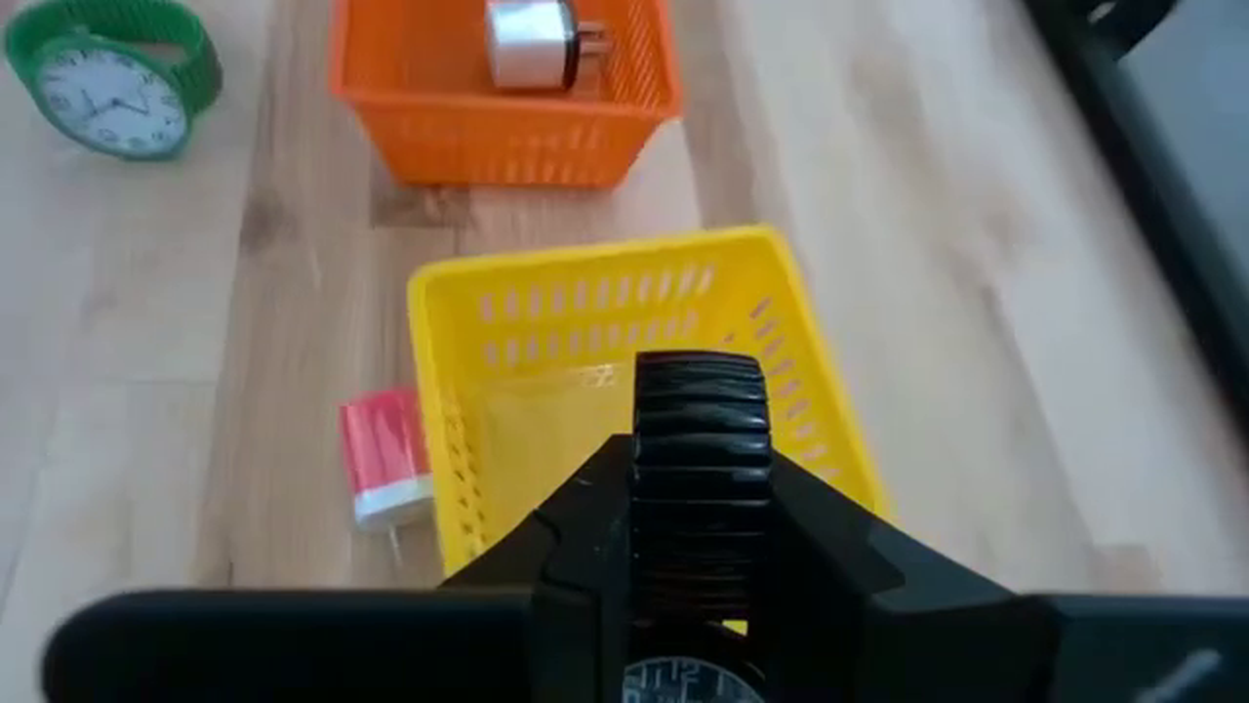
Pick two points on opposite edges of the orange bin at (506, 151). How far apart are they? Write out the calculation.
Physical size ≈ 10.7 cm
Edge pixels: (338, 93), (680, 93)
Size in pixels = 680 - 338 = 342 px
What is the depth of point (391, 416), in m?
0.18
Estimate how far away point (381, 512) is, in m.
0.17
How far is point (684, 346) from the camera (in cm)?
23.3
